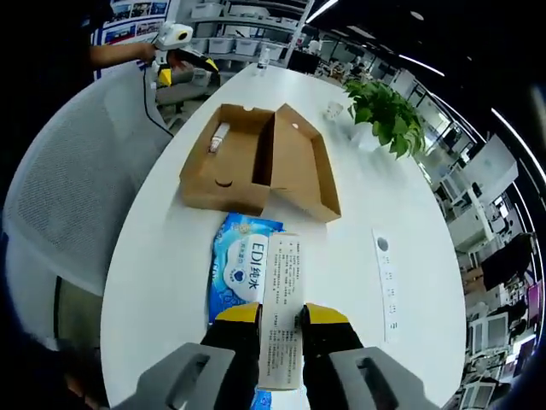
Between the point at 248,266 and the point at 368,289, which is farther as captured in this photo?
the point at 368,289

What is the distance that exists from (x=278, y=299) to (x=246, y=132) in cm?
49.7

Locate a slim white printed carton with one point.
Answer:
(282, 300)

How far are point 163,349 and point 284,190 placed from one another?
32.8cm

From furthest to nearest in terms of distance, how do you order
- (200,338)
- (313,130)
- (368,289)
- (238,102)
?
(238,102)
(313,130)
(368,289)
(200,338)

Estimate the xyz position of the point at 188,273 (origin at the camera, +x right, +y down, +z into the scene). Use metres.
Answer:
(-0.154, 0.089, 0.262)

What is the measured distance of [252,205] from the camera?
32.2 cm

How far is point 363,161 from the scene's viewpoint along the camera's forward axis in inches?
23.71

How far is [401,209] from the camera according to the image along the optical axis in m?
0.53

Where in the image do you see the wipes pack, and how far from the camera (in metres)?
[239,268], 0.262 metres

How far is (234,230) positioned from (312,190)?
20.2cm

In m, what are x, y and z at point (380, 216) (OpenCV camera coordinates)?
(0.293, -0.010, 0.471)

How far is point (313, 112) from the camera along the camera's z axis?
0.72 metres

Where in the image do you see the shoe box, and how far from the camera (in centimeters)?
(256, 163), 42.7 centimeters

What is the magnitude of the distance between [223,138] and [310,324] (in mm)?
458

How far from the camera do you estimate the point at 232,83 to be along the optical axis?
2.347ft

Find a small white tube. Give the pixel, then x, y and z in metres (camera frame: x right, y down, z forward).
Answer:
(220, 137), at (-0.154, -0.208, 0.407)

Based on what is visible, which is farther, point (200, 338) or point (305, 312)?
point (200, 338)

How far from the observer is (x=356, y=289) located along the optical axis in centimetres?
33.1

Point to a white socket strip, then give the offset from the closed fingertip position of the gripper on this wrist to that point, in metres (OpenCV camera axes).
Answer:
(386, 278), offset (0.243, 0.085, 0.240)

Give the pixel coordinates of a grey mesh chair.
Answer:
(76,196)

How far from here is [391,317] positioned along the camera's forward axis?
317 mm

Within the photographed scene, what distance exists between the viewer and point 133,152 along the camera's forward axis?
286mm
